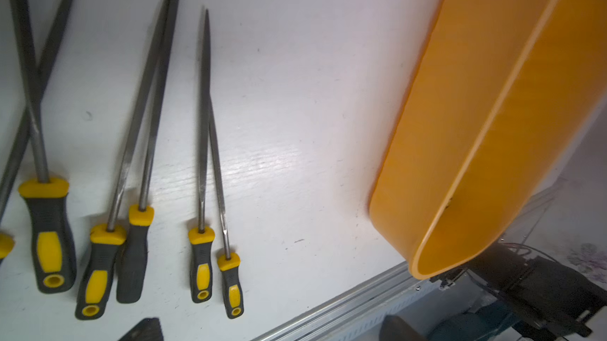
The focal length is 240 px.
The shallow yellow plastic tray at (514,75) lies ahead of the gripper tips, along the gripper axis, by 0.08 meters.
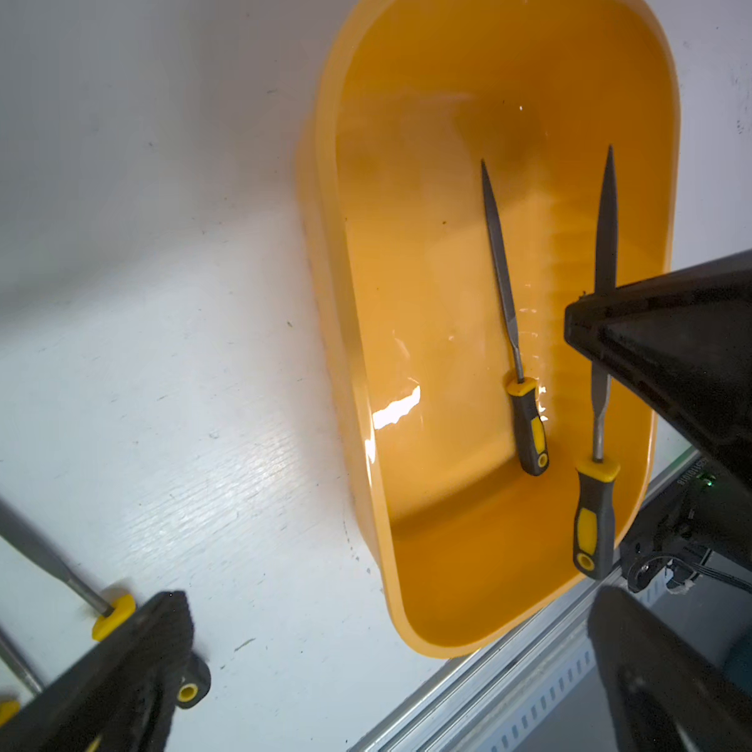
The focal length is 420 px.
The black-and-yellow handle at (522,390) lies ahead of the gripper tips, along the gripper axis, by 0.15 meters.
